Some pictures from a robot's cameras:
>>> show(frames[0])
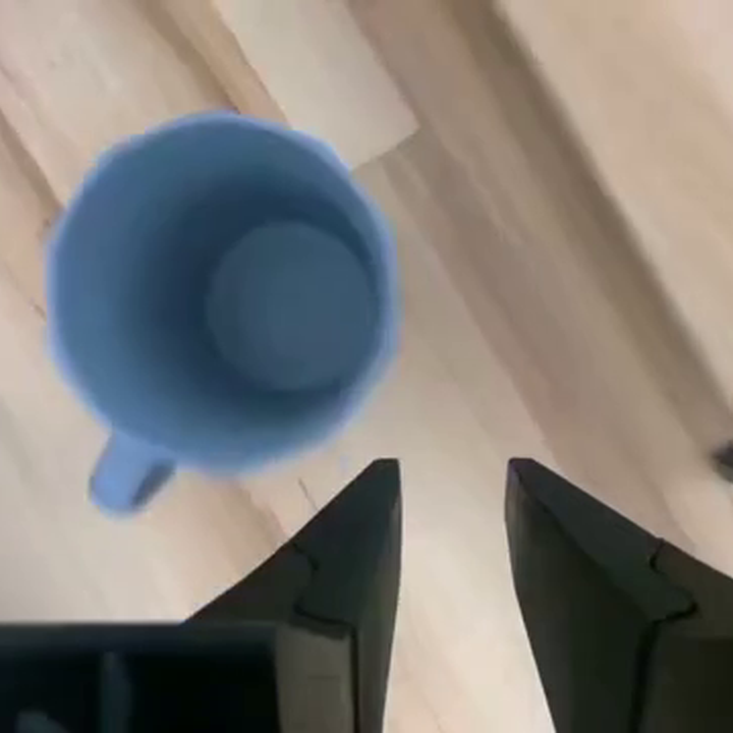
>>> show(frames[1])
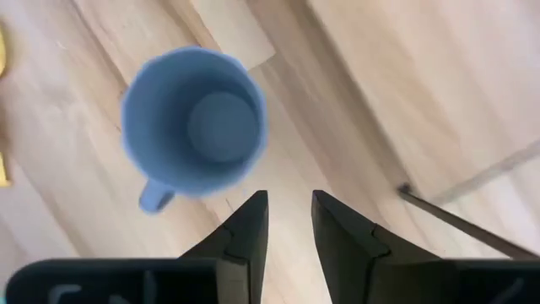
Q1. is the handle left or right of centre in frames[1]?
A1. Left.

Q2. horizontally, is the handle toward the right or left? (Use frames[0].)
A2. Left.

